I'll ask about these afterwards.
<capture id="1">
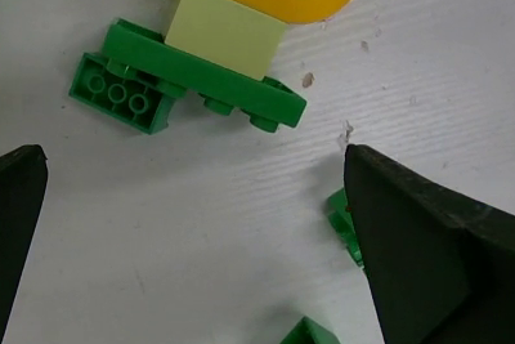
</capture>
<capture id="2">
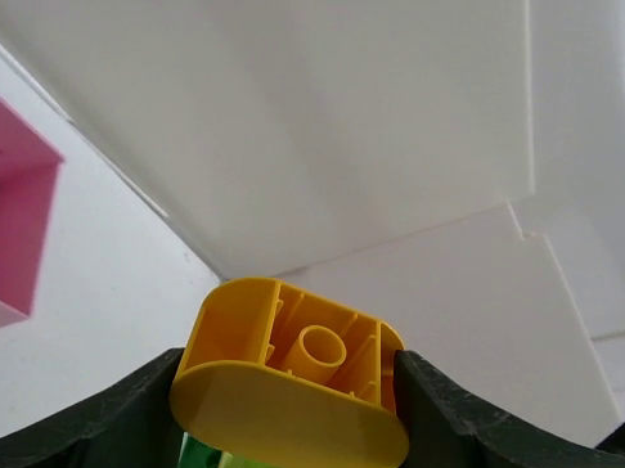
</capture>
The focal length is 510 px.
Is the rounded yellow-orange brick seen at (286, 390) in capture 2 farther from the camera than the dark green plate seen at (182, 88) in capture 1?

No

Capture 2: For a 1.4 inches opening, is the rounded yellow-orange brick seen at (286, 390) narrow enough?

No

